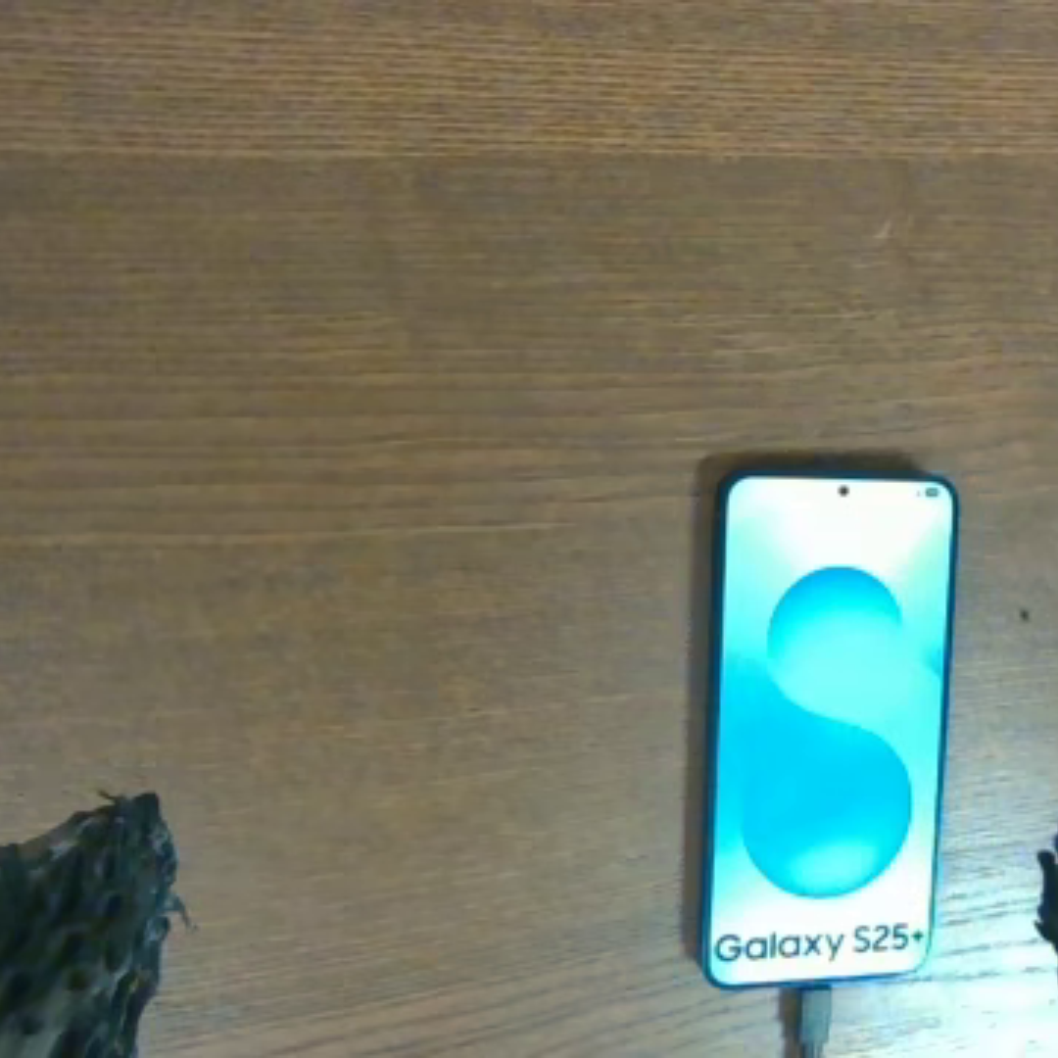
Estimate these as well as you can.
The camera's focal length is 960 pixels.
width (the phone at column 839, row 542) - 75 mm
the phone at column 839, row 542 camera distance - 287 mm
the phone at column 839, row 542 long side - 157 mm
